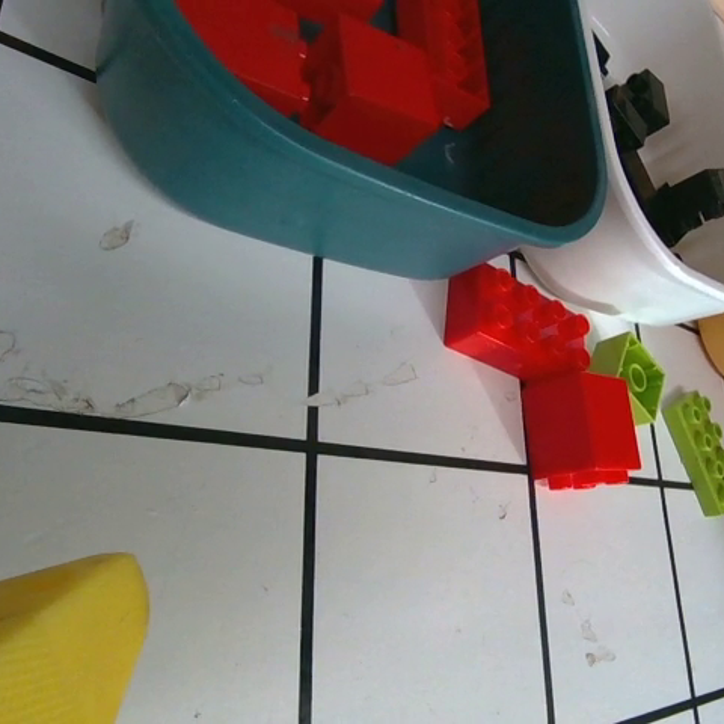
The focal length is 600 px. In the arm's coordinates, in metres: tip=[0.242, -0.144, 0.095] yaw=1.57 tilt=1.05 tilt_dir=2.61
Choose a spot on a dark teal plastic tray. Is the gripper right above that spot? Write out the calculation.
Dark teal plastic tray: at (501, 184)
Going straight down, the gripper lands at: (220, 591)
Gap right in the image ~ 0.085 m
Gap up in the image ~ 0.156 m
Image right, in the arm's axes = (cos(yaw), sin(yaw)) = (cos(1.57), sin(1.57)) = (0.001, 1.000)
Image up, in the arm's axes = (-sin(yaw), cos(yaw)) = (-1.000, 0.001)
Move = gap right * image right + gap up * image up = 0.085 * (0.001, 1.000) + 0.156 * (-1.000, 0.001) = (-0.156, 0.085) m
Target = tip + move = (0.242, -0.144) + (-0.156, 0.085) = (0.086, -0.059) m
Distance to move = sqrt((-0.156)**2 + 0.085**2) = 0.178 m
Lined up (within 0.02 m)? 0.178 >= 0.02, so no
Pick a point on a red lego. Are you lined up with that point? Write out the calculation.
Red lego: at (578, 418)
Going straight down, the gripper lands at: (220, 591)
Gap right in the image ~ 0.121 m
Gap up in the image ~ 0.064 m
Image right, in the arm's axes = (cos(yaw), sin(yaw)) = (cos(1.57), sin(1.57)) = (0.001, 1.000)
Image up, in the arm's axes = (-sin(yaw), cos(yaw)) = (-1.000, 0.001)
Move = gap right * image right + gap up * image up = 0.121 * (0.001, 1.000) + 0.064 * (-1.000, 0.001) = (-0.064, 0.121) m
Target = tip + move = (0.242, -0.144) + (-0.064, 0.121) = (0.178, -0.023) m
Distance to move = sqrt((-0.064)**2 + 0.121**2) = 0.137 m
Lined up (within 0.02 m)? 0.137 >= 0.02, so no
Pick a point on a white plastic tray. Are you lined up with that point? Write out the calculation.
White plastic tray: at (619, 272)
Going straight down, the gripper lands at: (220, 591)
Gap right in the image ~ 0.134 m
Gap up in the image ~ 0.126 m
Image right, in the arm's axes = (cos(yaw), sin(yaw)) = (cos(1.57), sin(1.57)) = (0.001, 1.000)
Image up, in the arm's axes = (-sin(yaw), cos(yaw)) = (-1.000, 0.001)
Move = gap right * image right + gap up * image up = 0.134 * (0.001, 1.000) + 0.126 * (-1.000, 0.001) = (-0.126, 0.134) m
Target = tip + move = (0.242, -0.144) + (-0.126, 0.134) = (0.116, -0.010) m
Distance to move = sqrt((-0.126)**2 + 0.134**2) = 0.184 m
Lined up (within 0.02 m)? 0.184 >= 0.02, so no
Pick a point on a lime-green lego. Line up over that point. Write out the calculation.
Lime-green lego: at (696, 436)
Going straight down, the gripper lands at: (220, 591)
Gap right in the image ~ 0.250 m
Gap up in the image ~ 0.082 m
Image right, in the arm's axes = (cos(yaw), sin(yaw)) = (cos(1.57), sin(1.57)) = (0.001, 1.000)
Image up, in the arm's axes = (-sin(yaw), cos(yaw)) = (-1.000, 0.001)
Move = gap right * image right + gap up * image up = 0.250 * (0.001, 1.000) + 0.082 * (-1.000, 0.001) = (-0.082, 0.250) m
Target = tip + move = (0.242, -0.144) + (-0.082, 0.250) = (0.160, 0.106) m
Distance to move = sqrt((-0.082)**2 + 0.250**2) = 0.263 m
Lined up before the move (within 0.02 m)? 0.263 >= 0.02, so no
